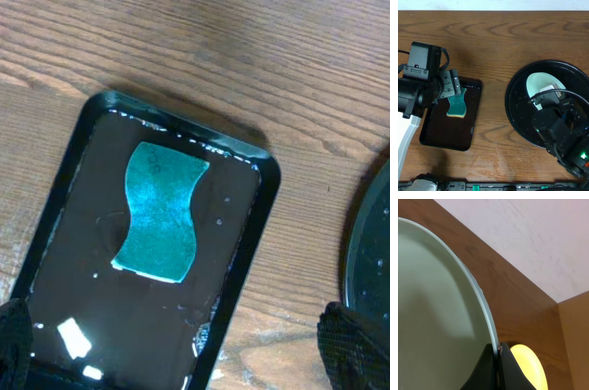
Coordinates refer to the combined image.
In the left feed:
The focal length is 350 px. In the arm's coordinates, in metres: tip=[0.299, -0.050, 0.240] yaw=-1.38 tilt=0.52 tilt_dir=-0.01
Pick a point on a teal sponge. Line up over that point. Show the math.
Teal sponge: pixel (162, 211)
Spot straight below the gripper: (146, 246)
Offset right in the image ~ 0.013 m
Offset up in the image ~ 0.031 m
Image right, in the arm's axes = (cos(yaw), sin(yaw)) = (cos(-1.38), sin(-1.38)) = (0.190, -0.982)
Image up, in the arm's axes = (-sin(yaw), cos(yaw)) = (0.982, 0.190)
Move = offset right * image right + offset up * image up = 0.013 * (0.190, -0.982) + 0.031 * (0.982, 0.190) = (0.033, -0.007) m
New position = tip + move = (0.299, -0.050) + (0.033, -0.007) = (0.332, -0.057) m
Distance to move = sqrt(0.033**2 + (-0.007)**2) = 0.034 m
Lined up before moving (within 0.02 m)? 0.034 >= 0.02, so no
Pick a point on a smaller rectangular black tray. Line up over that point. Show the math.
Smaller rectangular black tray: pixel (60, 218)
Spot straight below the gripper: (146, 246)
Offset right in the image ~ -0.080 m
Offset up in the image ~ 0.025 m
Image right, in the arm's axes = (cos(yaw), sin(yaw)) = (cos(-1.38), sin(-1.38)) = (0.190, -0.982)
Image up, in the arm's axes = (-sin(yaw), cos(yaw)) = (0.982, 0.190)
Move = offset right * image right + offset up * image up = -0.080 * (0.190, -0.982) + 0.025 * (0.982, 0.190) = (0.009, 0.083) m
New position = tip + move = (0.299, -0.050) + (0.009, 0.083) = (0.308, 0.033) m
Distance to move = sqrt(0.009**2 + 0.083**2) = 0.083 m
Lined up before moving (within 0.02 m)? 0.083 >= 0.02, so no
